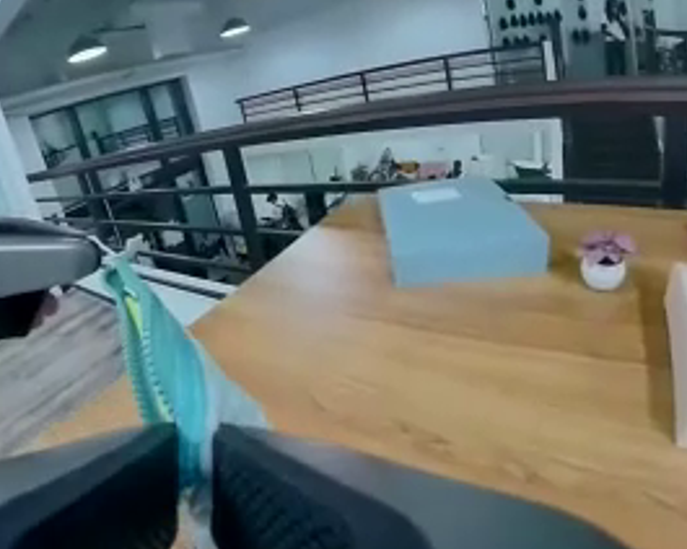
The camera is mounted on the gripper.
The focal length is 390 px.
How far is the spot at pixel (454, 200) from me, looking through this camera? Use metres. approx. 0.770 meters
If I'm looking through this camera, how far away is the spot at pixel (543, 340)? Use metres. approx. 0.502 meters
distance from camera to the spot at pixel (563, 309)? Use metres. approx. 0.544 meters
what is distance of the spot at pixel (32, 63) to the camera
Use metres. approx. 3.487 meters
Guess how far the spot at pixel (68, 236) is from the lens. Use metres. approx. 0.187 meters
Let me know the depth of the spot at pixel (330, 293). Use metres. approx. 0.659 meters
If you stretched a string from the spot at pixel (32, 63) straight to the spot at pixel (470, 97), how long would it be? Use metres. approx. 5.414 meters
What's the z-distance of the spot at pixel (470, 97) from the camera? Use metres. approx. 0.896 meters
